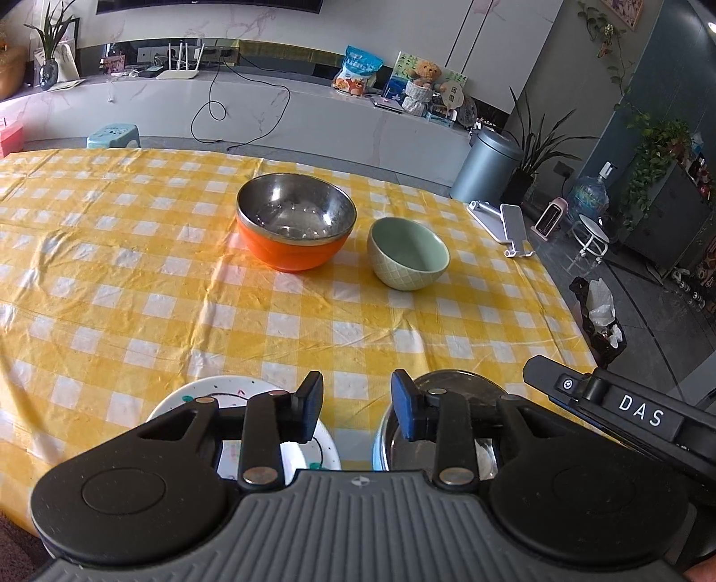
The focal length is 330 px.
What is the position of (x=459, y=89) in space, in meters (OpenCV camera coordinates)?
(0.514, -1.058, 1.401)

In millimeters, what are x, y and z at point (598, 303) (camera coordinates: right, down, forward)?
(724, 14, 821)

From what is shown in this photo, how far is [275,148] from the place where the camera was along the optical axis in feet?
4.541

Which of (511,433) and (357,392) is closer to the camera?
(511,433)

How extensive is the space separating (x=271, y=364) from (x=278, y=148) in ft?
4.503

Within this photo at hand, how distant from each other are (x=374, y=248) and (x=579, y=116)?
6.854 ft

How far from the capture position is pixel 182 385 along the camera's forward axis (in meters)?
0.231

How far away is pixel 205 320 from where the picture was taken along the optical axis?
27.8 cm

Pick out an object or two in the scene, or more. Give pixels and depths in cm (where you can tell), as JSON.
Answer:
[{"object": "steel bowl", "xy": [461, 384]}, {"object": "yellow checked tablecloth", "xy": [134, 268], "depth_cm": 28.8}, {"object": "white speckled plate", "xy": [188, 394]}, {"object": "phone stand", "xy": [505, 226], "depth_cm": 50.8}, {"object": "green bowl", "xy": [408, 252], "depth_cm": 39.6}, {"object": "orange bowl", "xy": [295, 228]}]

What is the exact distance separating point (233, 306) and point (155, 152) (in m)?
0.369

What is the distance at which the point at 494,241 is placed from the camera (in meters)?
0.533

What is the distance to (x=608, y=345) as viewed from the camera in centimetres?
73.3

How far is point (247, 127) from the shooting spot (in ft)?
4.226

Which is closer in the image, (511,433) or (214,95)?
(511,433)

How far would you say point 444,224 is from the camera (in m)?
0.517

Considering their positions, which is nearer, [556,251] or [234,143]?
[234,143]

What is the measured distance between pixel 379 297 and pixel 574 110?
1.960m

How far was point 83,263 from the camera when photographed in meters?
0.269
